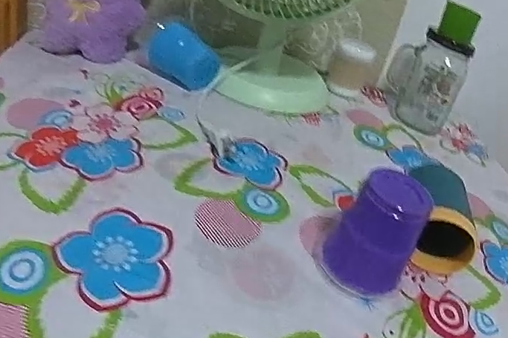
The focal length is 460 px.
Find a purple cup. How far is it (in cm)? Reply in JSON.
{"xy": [368, 248], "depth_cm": 30.9}
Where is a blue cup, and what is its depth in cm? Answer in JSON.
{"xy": [178, 53], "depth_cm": 51.0}
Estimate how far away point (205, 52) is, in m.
0.512
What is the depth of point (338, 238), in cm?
33.2
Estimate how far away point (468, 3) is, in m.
0.614
